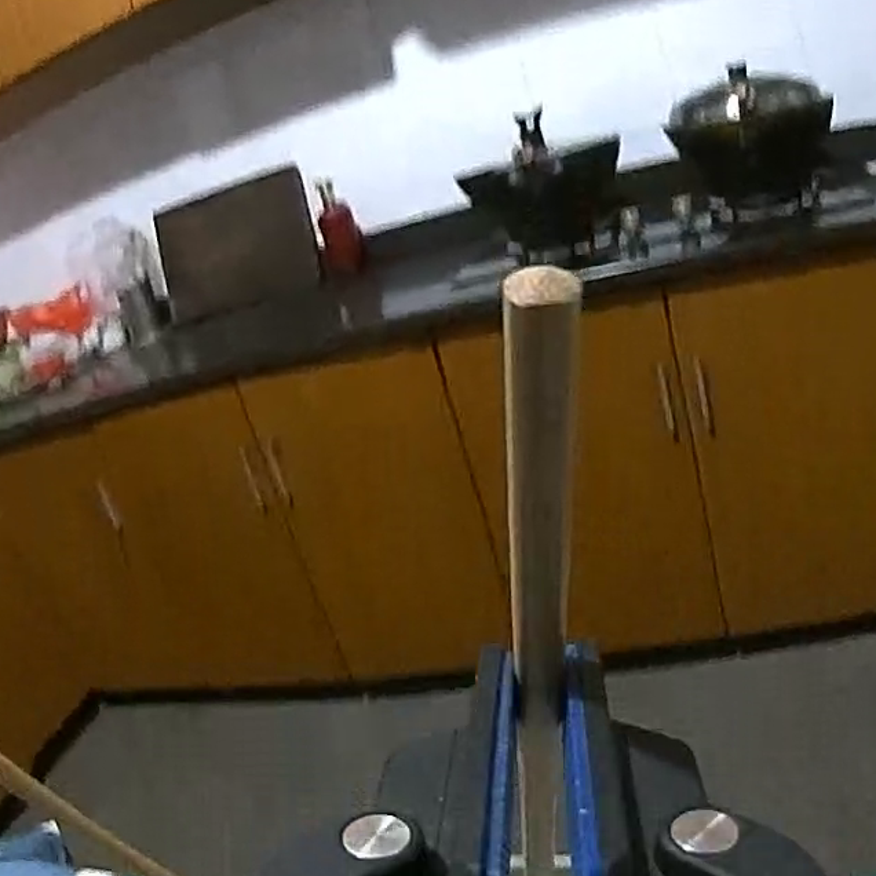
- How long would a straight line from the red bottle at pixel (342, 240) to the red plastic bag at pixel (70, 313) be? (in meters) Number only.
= 0.82
